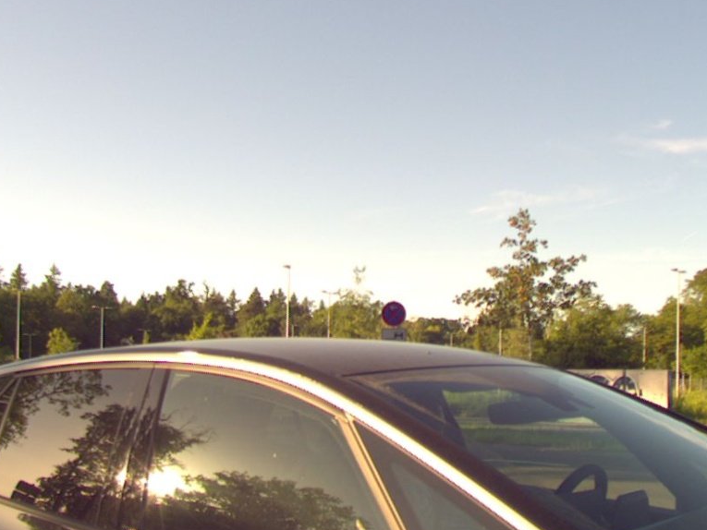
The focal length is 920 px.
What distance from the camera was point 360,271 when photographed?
56287mm

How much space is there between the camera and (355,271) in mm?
56221

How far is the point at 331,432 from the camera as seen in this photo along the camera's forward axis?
3.03 m

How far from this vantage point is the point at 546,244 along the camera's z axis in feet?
97.7

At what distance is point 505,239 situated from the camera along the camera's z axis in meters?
29.8

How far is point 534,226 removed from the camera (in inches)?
1141

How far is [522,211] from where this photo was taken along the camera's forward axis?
29.4 metres
